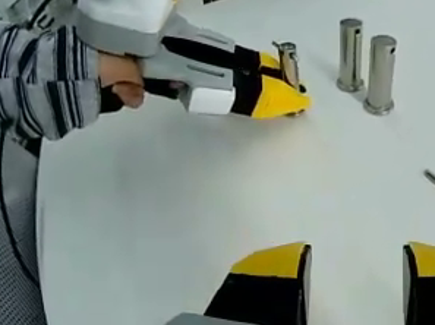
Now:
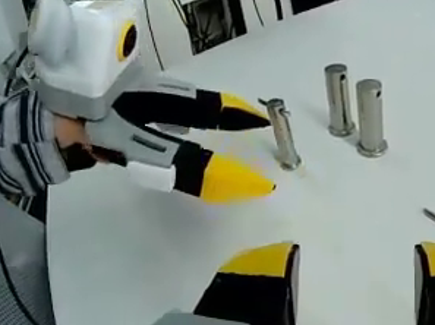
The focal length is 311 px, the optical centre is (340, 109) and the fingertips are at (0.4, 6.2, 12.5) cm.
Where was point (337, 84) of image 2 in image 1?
[351, 38]
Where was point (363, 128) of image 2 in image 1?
[371, 85]
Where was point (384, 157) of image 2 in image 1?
[389, 116]
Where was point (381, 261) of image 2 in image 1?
[378, 219]
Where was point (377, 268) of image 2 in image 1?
[373, 226]
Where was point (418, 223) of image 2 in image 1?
[418, 184]
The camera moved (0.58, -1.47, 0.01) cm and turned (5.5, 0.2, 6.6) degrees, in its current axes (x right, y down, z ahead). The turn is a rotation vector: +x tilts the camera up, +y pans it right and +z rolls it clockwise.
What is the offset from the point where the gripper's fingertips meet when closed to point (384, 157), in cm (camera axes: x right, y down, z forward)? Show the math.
In image 1: (389, 116)
Lens distortion: small
Without the rotation = (389, 116) rotated by (-5.5, -0.2, -6.6) degrees = (390, 140)
Disparity in y = 140 − 157 = -17 px
Pixels from centre = 140 − 109 = 31 px
Depth = (focal length × move down − pixels from centre × move ahead) / disparity = (311 × (-1.47) − 31 × 0.01) / (-17) = (-457.17 − 0.31) / (-17) = -457.48 / (-17) = 26.9 cm
Right of the camera = (x − centre x) × depth / focal length = (384 − 340) × 26.9 / 311 = 3.8 cm
Down from the camera = (y − centre y) × depth / focal length = (157 − 109) × 26.9 / 311 = 4.2 cm
From the fingertips = (right, down, depth) − fingertips = (3.8, 4.2, 26.9) − (0.4, 6.2, 12.5) = (3.4, -2.0, 14.4) cm
Would the fingertips close on that exact spot? no
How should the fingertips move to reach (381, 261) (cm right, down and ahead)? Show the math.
In image 1: (378, 219)
Lens distortion: too large to triangulate
Estimated depth ≈ 17.9 cm
Right of the camera ≈ 2.6 cm
Down from the camera ≈ 9.6 cm
From the fingertips = (right, down, depth) − fingertips = (2.6, 9.6, 17.9) − (0.4, 6.2, 12.5) = (2.2, 3.4, 5.4) cm
Would the fingertips close on that exact spot? no
